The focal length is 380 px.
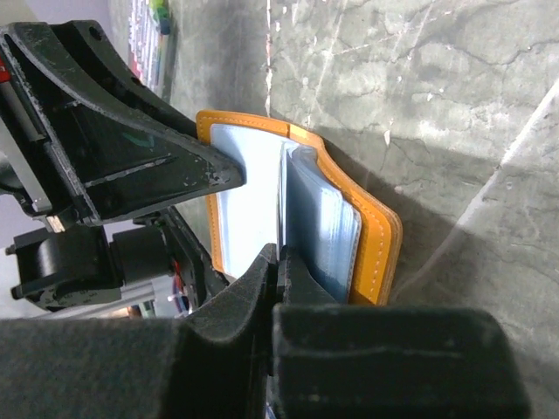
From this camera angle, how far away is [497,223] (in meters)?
0.096

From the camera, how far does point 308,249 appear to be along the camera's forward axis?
0.444 ft

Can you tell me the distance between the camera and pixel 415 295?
128 millimetres

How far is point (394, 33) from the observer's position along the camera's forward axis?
112 mm

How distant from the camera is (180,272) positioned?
427mm

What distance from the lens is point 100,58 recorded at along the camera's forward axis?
0.668 feet

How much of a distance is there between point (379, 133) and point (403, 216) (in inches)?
1.15

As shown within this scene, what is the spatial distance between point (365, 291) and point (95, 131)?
0.524 ft

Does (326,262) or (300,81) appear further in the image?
(300,81)

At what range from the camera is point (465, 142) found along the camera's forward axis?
99 mm

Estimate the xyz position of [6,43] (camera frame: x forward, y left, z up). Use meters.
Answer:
(0.169, 0.119, 0.073)

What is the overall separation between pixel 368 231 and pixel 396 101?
0.140 feet

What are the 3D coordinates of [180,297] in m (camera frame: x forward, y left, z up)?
(0.498, 0.128, -0.114)

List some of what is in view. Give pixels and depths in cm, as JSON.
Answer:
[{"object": "pockets", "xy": [331, 227], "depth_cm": 12.1}]

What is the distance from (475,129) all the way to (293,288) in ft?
0.206

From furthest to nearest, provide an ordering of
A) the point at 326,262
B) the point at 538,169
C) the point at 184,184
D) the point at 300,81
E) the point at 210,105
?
the point at 210,105
the point at 184,184
the point at 300,81
the point at 326,262
the point at 538,169

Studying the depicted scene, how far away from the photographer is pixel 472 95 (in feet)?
0.310

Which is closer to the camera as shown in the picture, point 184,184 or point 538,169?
point 538,169
